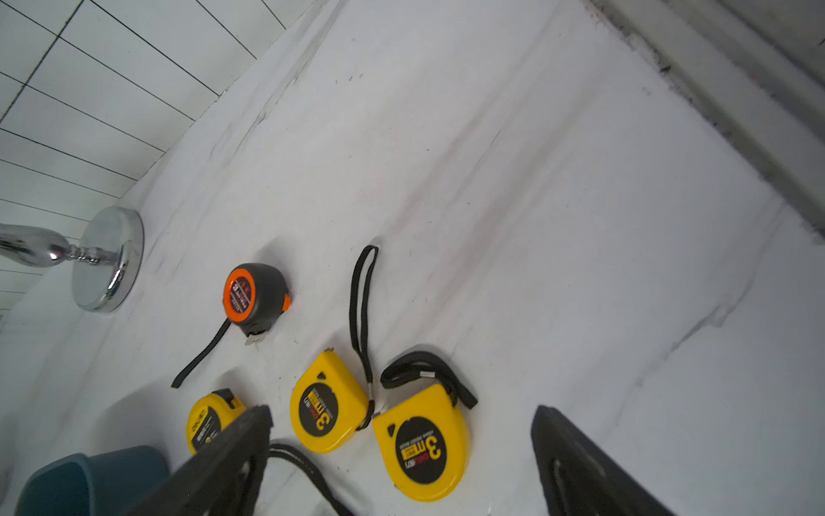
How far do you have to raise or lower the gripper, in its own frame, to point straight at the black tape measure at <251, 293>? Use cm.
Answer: down 5.0 centimeters
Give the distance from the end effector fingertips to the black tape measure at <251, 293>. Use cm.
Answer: 20.6 centimeters
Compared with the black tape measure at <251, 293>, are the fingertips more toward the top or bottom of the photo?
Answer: bottom
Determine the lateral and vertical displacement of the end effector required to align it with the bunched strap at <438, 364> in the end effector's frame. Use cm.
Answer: right 2.5 centimeters / down 6.6 centimeters
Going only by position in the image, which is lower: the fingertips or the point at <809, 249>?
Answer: the fingertips
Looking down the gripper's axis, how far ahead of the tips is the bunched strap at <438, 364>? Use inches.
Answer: 3.5 inches
